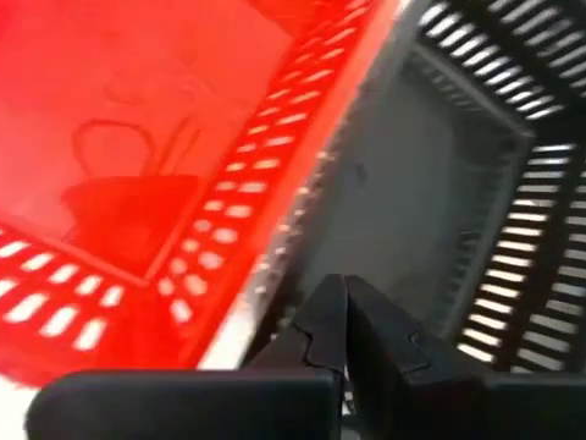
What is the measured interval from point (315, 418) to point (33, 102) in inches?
7.32

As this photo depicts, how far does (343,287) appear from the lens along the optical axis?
9.4 cm

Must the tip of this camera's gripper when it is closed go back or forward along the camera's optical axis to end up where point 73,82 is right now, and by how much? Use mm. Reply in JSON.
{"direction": "forward", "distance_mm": 65}

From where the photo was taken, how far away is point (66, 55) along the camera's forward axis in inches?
6.82

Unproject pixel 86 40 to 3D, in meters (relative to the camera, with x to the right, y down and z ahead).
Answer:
(-0.090, -0.078, 0.176)

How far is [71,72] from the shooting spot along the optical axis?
0.17m

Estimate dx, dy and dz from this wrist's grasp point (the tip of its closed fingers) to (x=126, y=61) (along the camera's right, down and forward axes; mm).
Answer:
(-90, -90, 72)

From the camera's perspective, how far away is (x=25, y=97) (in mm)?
168

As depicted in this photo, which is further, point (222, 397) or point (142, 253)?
point (142, 253)

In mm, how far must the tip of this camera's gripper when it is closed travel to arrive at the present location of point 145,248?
108

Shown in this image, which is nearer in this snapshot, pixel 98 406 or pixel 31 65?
pixel 98 406

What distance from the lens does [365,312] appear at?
0.262 ft

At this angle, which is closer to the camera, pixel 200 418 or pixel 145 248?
pixel 200 418

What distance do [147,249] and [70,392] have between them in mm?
152

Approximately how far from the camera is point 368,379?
77 millimetres

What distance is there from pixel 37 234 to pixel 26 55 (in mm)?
74

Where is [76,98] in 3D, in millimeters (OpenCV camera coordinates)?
(-93, -52, 174)

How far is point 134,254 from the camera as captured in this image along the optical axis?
178mm

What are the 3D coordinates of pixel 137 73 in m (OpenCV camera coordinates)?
(-0.070, -0.066, 0.181)

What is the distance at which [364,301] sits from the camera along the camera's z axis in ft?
0.28

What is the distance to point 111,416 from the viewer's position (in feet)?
0.11

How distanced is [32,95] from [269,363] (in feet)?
0.55

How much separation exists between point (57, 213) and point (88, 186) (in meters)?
0.02

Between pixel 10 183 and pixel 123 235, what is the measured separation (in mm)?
48
